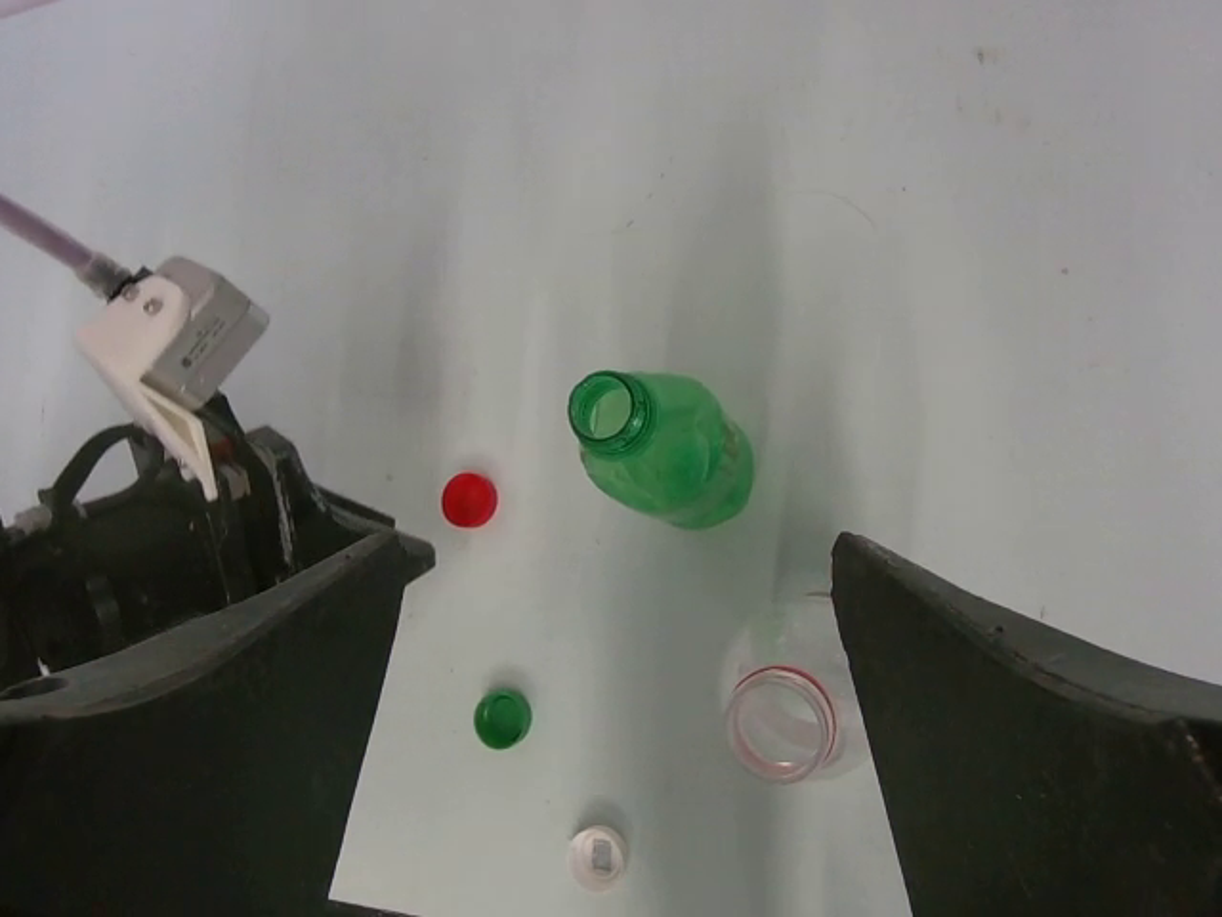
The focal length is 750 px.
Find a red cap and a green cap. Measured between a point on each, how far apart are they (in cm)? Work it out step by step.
Red cap: at (468, 497), depth ~ 44.6 cm
Green cap: at (503, 715), depth ~ 41.4 cm
Difference in the image plane ~ 12.2 cm
Depth difference = 44.6 - 41.4 = 3.2 cm
Distance = sqrt(difference in the image plane**2 + depth difference**2) = sqrt(12.2**2 + 3.2**2) = 12.6 cm
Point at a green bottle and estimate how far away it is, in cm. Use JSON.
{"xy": [663, 449], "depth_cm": 27.4}
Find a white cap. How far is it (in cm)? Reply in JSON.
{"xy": [596, 851], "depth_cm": 38.7}
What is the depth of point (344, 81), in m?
0.543
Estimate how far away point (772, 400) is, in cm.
40.0
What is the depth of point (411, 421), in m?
0.473
